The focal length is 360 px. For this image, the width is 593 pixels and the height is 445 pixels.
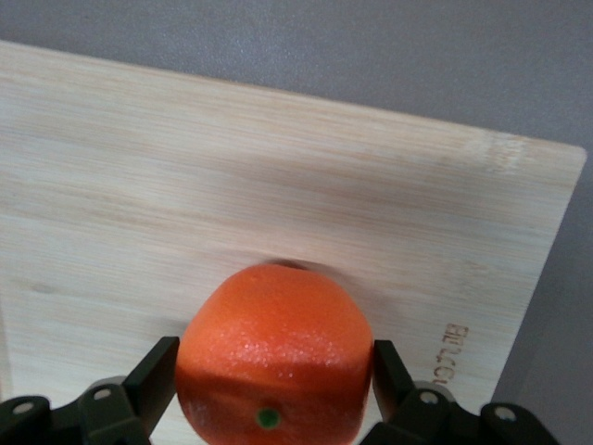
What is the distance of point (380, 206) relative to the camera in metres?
0.151

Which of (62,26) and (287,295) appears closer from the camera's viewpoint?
(287,295)

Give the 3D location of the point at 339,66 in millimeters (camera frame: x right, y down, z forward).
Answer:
(17, -66, 148)

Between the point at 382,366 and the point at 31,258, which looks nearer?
the point at 382,366

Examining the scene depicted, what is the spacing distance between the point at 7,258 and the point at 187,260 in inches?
3.46

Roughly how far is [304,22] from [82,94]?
3.78 inches

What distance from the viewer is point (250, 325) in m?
0.118

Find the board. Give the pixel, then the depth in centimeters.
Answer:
[277,167], 15.0 centimeters

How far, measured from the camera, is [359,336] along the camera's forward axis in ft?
0.421

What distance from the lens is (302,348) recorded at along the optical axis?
11.7 cm

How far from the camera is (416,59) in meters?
0.146

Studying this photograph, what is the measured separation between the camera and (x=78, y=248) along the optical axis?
0.165 meters

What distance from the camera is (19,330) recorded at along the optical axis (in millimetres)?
180

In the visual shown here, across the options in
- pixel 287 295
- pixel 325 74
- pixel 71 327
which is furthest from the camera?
pixel 71 327

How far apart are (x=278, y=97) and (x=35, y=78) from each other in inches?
3.96

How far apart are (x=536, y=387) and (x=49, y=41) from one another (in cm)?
28.0

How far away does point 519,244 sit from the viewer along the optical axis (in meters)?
0.152

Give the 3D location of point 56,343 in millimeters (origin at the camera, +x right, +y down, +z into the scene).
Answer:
(-124, 59, 181)
